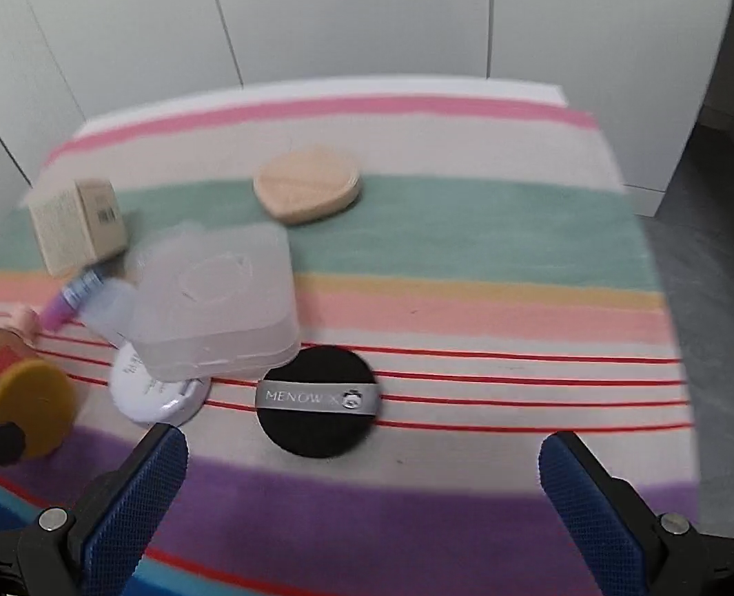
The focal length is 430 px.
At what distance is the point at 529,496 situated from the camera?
0.510 feet

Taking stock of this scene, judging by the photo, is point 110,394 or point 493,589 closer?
point 493,589

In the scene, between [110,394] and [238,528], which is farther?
[110,394]

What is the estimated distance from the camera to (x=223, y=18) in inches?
24.25

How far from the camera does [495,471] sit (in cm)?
16.4

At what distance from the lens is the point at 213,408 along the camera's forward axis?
192mm

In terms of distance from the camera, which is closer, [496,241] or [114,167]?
[496,241]

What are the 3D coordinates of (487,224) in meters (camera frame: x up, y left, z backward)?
(0.044, -0.071, -0.243)

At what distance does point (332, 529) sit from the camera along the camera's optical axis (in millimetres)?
157

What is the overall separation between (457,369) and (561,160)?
183mm

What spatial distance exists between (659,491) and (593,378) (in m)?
0.066

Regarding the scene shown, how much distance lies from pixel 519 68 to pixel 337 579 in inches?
29.90

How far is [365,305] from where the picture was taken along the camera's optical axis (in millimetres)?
218

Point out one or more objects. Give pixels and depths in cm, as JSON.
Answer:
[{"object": "cloth", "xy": [428, 529], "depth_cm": 15.3}, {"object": "black puff", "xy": [319, 402], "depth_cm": 17.7}]

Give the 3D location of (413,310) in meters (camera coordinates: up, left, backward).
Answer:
(-0.006, -0.024, -0.214)

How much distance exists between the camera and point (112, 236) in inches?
9.45

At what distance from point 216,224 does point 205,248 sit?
6.3 cm

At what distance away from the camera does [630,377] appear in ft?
0.587
